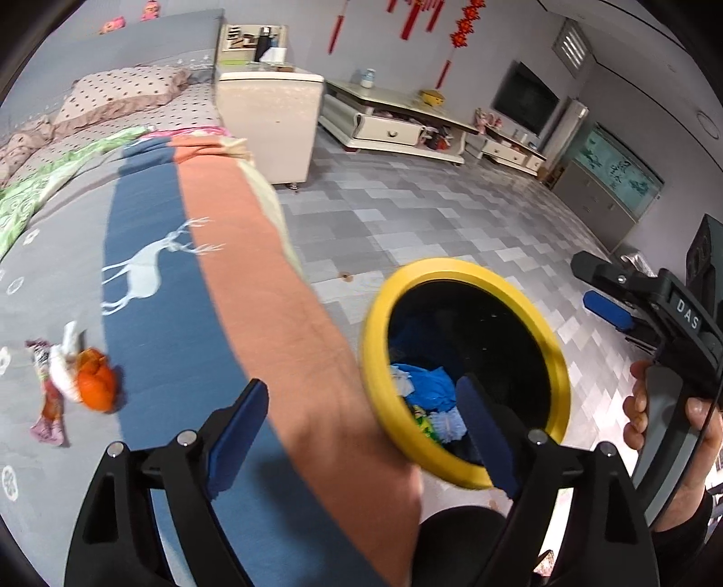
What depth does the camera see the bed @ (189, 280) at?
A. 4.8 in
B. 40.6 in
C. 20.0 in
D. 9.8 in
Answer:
D
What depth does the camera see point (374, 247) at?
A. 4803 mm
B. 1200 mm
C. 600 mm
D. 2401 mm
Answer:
B
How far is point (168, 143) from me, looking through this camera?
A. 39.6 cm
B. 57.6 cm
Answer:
A
